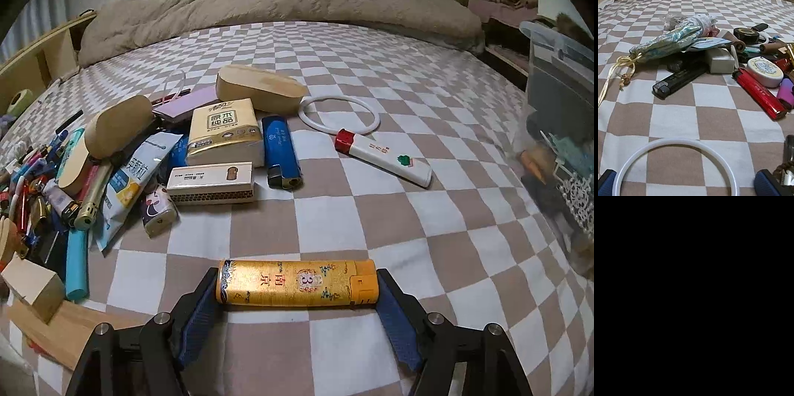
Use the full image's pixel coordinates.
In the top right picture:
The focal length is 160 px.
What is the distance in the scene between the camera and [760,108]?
15.9cm

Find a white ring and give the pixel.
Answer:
(736,192)

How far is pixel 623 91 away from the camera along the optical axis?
6.40 inches

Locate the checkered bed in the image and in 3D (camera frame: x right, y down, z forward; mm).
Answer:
[676, 113], at (-17, 13, 145)

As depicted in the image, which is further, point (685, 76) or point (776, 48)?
point (776, 48)

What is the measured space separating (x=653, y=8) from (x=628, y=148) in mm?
512

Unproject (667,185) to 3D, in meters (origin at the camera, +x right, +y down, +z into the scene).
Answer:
(-0.018, 0.056, 0.094)

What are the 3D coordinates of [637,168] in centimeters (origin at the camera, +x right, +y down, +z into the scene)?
(-4.1, 4.8, 10.1)

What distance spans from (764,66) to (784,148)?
0.381ft

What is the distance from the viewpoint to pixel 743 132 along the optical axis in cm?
13.3

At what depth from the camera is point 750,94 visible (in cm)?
17.3

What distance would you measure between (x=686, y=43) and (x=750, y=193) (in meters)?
0.17

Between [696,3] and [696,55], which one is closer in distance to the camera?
[696,55]

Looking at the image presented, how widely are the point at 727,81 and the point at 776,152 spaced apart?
0.330 ft

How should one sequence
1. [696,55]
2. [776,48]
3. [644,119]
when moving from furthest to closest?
[776,48]
[696,55]
[644,119]

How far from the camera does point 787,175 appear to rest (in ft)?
0.31

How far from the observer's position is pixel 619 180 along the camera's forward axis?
9.0 centimetres

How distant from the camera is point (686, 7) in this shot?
0.50 meters

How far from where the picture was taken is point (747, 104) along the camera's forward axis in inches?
6.41
